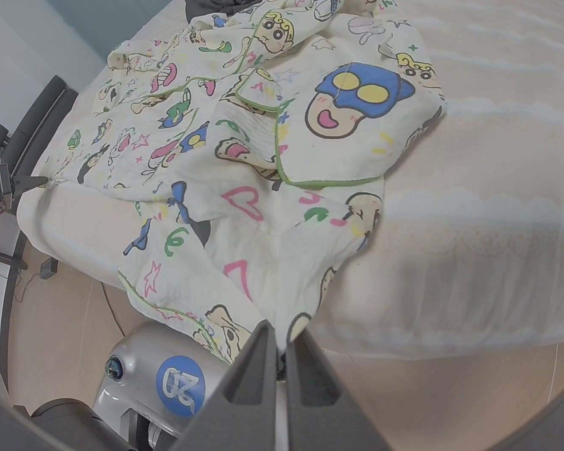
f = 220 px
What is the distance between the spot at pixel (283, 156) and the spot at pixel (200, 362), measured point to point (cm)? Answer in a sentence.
The distance of the spot at pixel (283, 156) from the spot at pixel (200, 362) is about 32.7 cm.
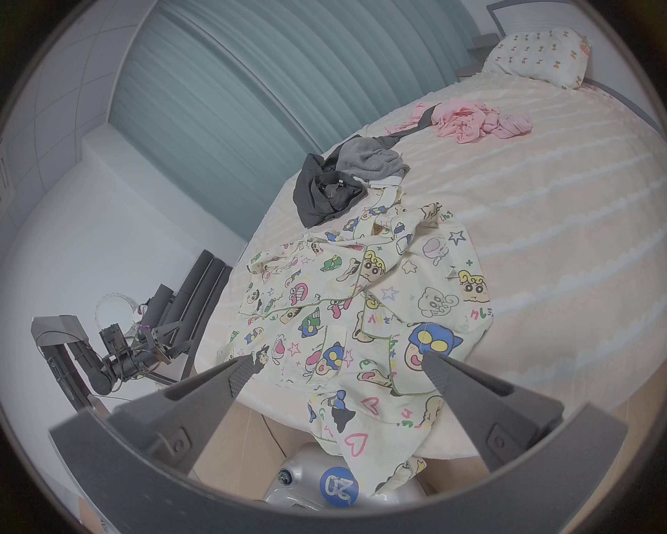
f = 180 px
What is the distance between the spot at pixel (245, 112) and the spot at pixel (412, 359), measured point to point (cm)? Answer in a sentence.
The distance of the spot at pixel (245, 112) from the spot at pixel (412, 359) is about 191.3 cm.
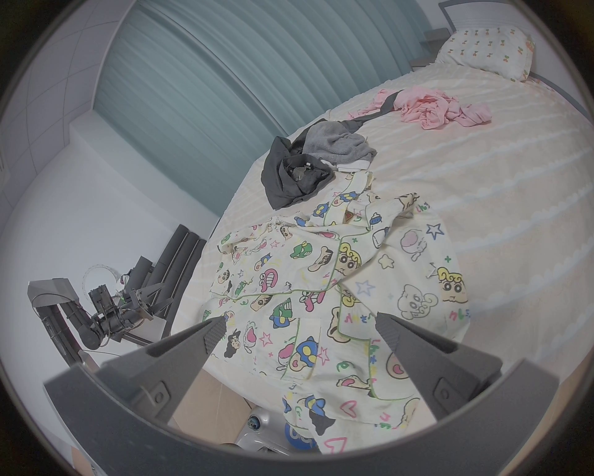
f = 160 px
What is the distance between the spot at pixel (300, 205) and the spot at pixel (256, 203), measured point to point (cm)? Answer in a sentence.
The distance of the spot at pixel (300, 205) from the spot at pixel (256, 203) is about 29.5 cm.
